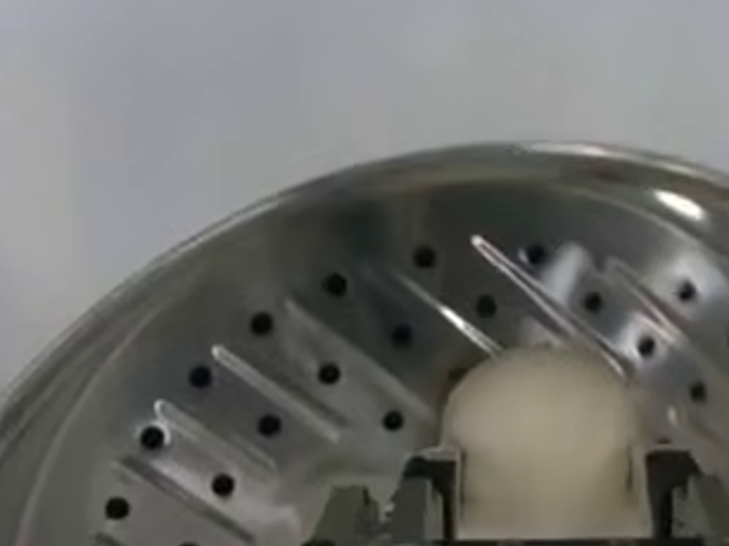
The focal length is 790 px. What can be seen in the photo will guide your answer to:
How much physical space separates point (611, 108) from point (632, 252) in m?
0.169

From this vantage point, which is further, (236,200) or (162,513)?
(236,200)

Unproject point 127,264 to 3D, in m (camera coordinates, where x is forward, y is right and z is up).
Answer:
(0.381, -0.105, 0.004)

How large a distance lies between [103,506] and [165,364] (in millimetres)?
46

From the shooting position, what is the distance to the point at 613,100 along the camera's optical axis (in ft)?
1.283

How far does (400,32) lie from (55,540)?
0.259m

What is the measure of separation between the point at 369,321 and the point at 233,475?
0.062 meters

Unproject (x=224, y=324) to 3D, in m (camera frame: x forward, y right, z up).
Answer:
(0.240, -0.039, -0.015)

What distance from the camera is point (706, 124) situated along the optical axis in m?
0.395

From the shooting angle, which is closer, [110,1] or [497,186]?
[497,186]

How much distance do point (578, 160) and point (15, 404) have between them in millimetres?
127

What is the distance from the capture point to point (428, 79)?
1.256 ft

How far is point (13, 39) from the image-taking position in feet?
1.220

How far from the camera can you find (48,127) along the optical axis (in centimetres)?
37.5

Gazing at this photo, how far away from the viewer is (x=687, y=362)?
252 mm

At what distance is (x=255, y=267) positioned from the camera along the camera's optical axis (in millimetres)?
238

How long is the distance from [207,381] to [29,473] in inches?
2.01

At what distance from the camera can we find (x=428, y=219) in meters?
0.241

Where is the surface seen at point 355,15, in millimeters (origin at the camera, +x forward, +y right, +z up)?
(380, -3, 122)

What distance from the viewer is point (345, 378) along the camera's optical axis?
9.63 inches

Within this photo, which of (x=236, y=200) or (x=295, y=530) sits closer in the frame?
(x=295, y=530)
